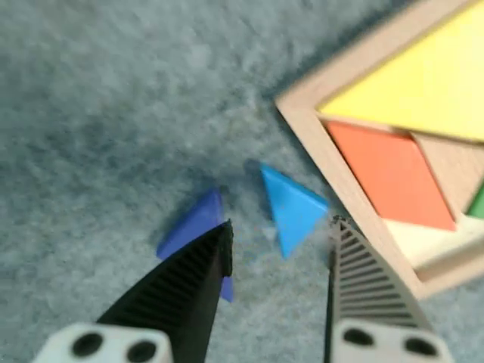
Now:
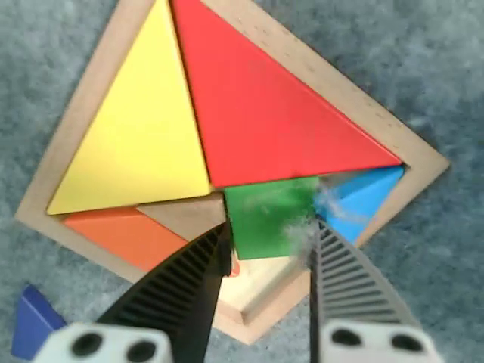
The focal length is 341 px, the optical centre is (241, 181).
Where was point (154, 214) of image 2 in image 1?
[426, 147]
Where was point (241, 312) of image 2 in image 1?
[414, 270]
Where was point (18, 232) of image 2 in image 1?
[245, 122]
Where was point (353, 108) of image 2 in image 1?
out of view
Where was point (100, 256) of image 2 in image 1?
[335, 174]
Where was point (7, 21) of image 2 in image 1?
out of view
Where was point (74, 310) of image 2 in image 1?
[243, 223]
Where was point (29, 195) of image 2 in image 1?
[312, 84]
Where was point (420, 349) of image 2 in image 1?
on the gripper
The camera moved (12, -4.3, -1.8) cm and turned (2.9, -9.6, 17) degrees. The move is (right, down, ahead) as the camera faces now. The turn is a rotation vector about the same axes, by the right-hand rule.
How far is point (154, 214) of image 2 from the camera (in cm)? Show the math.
Same point in image 1: (426, 147)
Lens distortion: small
Without the rotation = (426, 147) rotated by (-2.9, 9.6, -17) degrees = (487, 94)
Shift in x = 487 - 154 = 333 px
Pixels from centre = 487 - 241 = 246 px
Depth = (focal length · move right - pixels from centre · move ahead) / shift = (341 · 12 - 246 · (-1.8)) / 333 = (4092 - (-442.8)) / 333 = 4534.8 / 333 = 13.6 cm
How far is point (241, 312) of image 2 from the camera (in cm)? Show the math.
Same point in image 1: (414, 270)
Lens distortion: small
Without the rotation = (414, 270) rotated by (-2.9, 9.6, -17) degrees = (520, 229)
Shift in x = 520 - 241 = 279 px
Pixels from centre = 520 - 241 = 279 px
Depth = (focal length · move right - pixels from centre · move ahead) / shift = (341 · 12 - 279 · (-1.8)) / 279 = (4092 - (-502.2)) / 279 = 4594.2 / 279 = 16.5 cm
